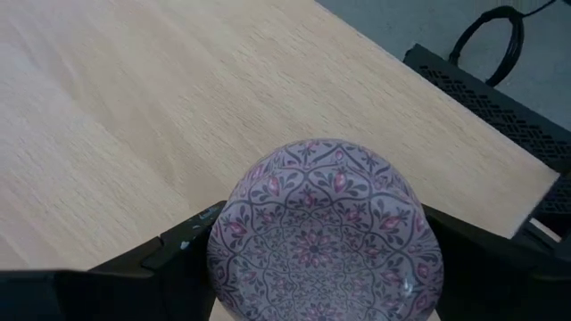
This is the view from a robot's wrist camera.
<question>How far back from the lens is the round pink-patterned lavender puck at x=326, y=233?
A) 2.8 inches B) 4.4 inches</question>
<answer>A</answer>
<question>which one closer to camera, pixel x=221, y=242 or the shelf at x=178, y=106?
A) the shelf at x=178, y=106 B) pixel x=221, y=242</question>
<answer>B</answer>
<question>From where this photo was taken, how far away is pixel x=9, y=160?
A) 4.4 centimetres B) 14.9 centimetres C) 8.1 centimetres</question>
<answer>B</answer>
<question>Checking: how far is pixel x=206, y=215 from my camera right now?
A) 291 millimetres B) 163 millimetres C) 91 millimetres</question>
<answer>C</answer>
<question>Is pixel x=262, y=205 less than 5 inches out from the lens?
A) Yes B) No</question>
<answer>A</answer>
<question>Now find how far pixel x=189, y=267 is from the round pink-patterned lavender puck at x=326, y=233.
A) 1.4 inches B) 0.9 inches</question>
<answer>A</answer>
